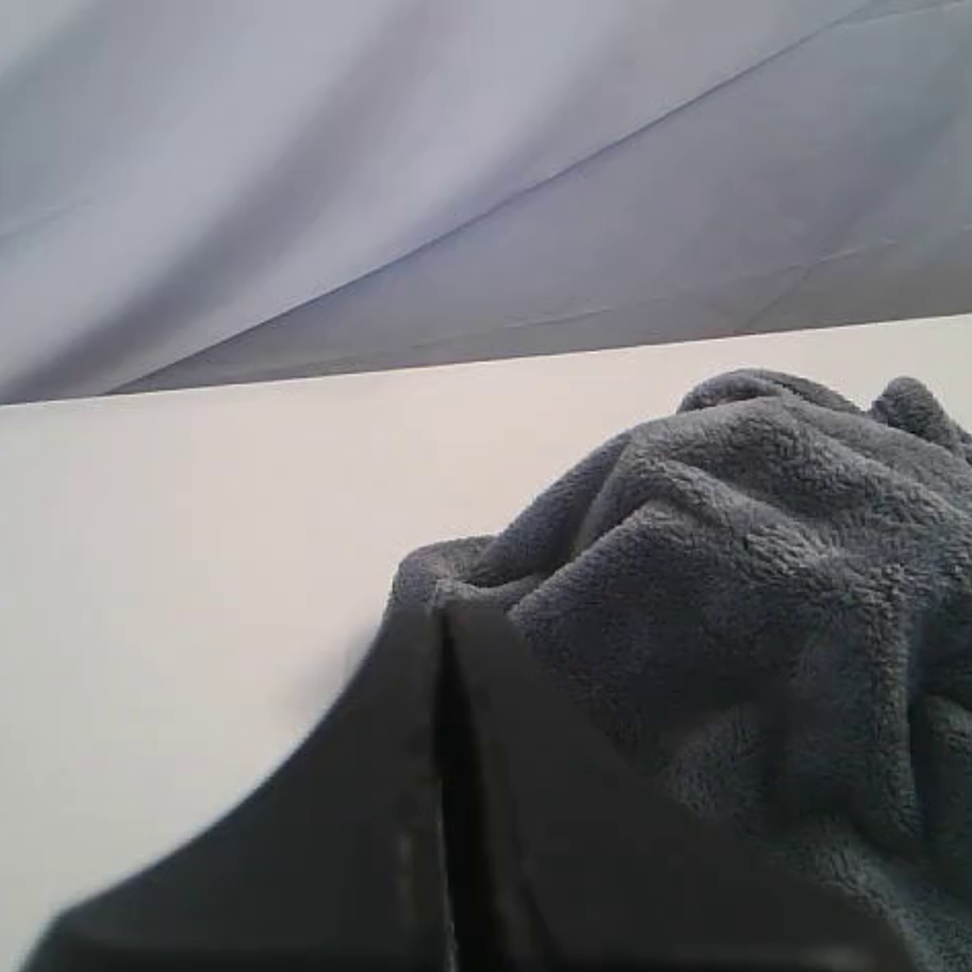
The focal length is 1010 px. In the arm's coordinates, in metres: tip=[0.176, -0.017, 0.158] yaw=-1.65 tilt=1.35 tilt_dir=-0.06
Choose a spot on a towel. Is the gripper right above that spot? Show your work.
Towel: at (806, 596)
Going straight down, the gripper lands: below the image
Offset right in the image ≈ 0.105 m
Offset up in the image ≈ 0.153 m
Image right, in the arm's axes = (cos(yaw), sin(yaw)) = (cos(-1.65), sin(-1.65)) = (-0.079, -0.997)
Image up, in the arm's axes = (-sin(yaw), cos(yaw)) = (0.997, -0.079)
Move = offset right * image right + offset up * image up = 0.105 * (-0.079, -0.997) + 0.153 * (0.997, -0.079) = (0.144, -0.117) m
New position = tip + move = (0.176, -0.017) + (0.144, -0.117) = (0.320, -0.134) m
Distance to move = sqrt(0.144^2 + (-0.117)^2) = 0.186 m
Lined up (within 0.02 m)? 0.186 >= 0.02, so no
